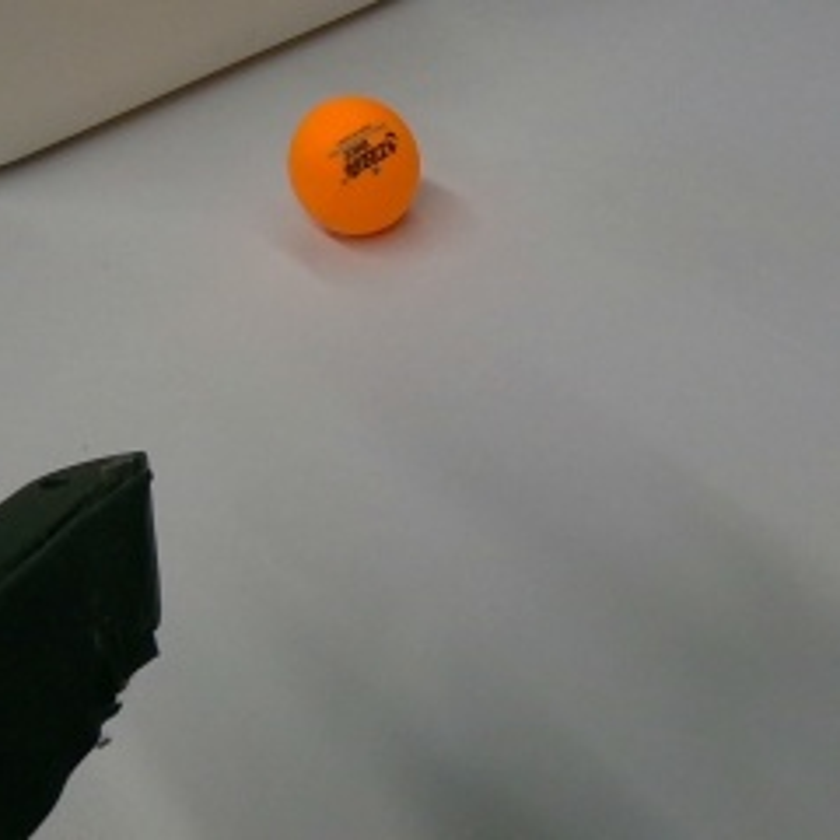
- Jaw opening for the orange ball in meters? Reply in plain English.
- The real width of the orange ball is roughly 0.038 meters.
